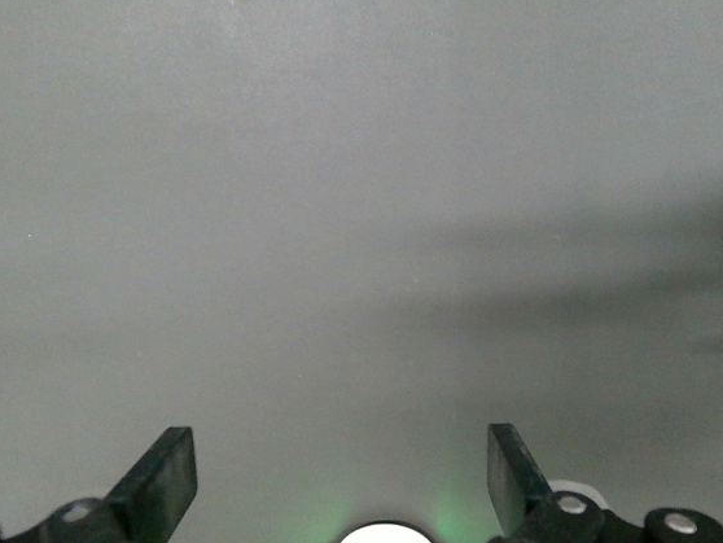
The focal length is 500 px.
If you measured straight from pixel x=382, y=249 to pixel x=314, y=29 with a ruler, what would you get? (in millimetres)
232 millimetres
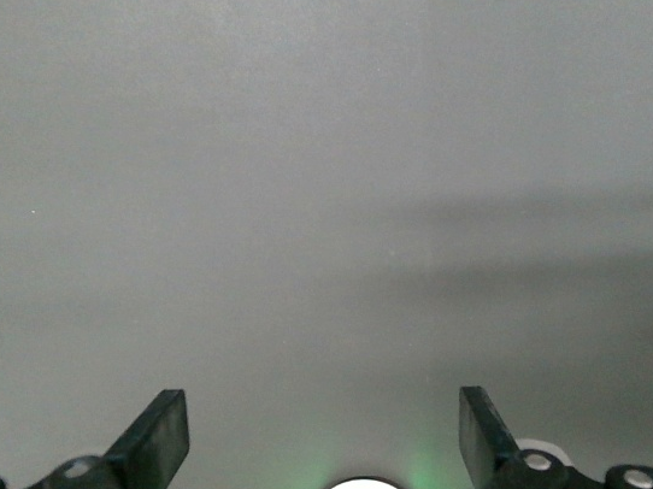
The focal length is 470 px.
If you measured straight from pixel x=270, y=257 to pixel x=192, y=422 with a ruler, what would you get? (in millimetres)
281 millimetres
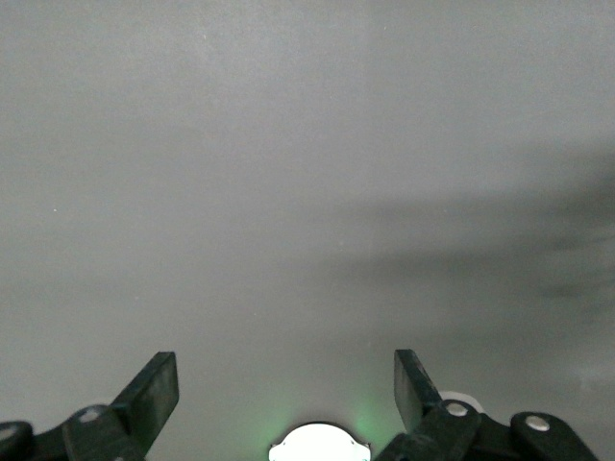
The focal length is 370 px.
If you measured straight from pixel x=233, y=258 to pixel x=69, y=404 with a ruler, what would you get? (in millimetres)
444 millimetres
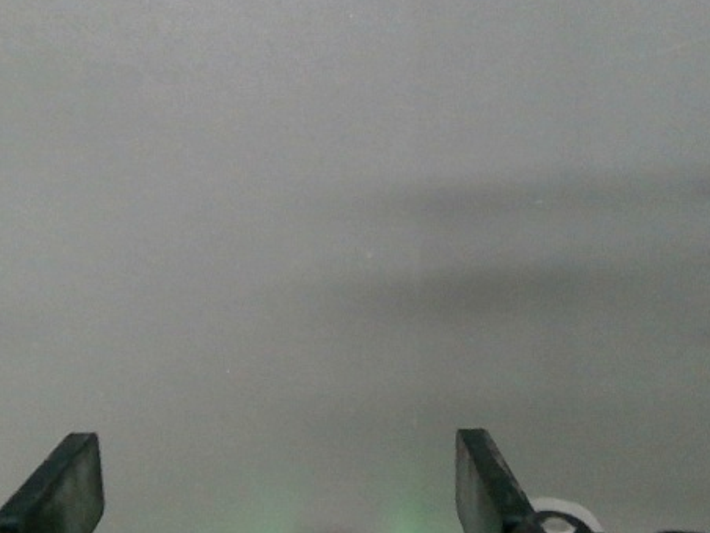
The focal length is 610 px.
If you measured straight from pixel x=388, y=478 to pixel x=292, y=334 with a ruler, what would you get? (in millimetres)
196 millimetres
